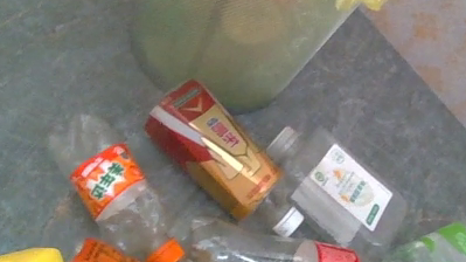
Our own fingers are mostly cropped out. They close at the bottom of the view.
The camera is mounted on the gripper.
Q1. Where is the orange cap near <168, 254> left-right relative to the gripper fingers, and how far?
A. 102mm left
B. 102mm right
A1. A

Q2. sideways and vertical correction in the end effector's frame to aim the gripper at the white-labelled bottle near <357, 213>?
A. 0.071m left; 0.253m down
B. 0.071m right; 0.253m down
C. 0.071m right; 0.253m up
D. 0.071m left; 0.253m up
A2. B

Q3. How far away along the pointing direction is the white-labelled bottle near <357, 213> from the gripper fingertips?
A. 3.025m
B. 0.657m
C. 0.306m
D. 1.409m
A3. C

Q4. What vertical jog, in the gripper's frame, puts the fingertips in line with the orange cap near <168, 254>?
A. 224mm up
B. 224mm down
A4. B

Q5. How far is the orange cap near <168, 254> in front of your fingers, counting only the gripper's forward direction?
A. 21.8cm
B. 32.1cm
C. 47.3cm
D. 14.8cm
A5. A

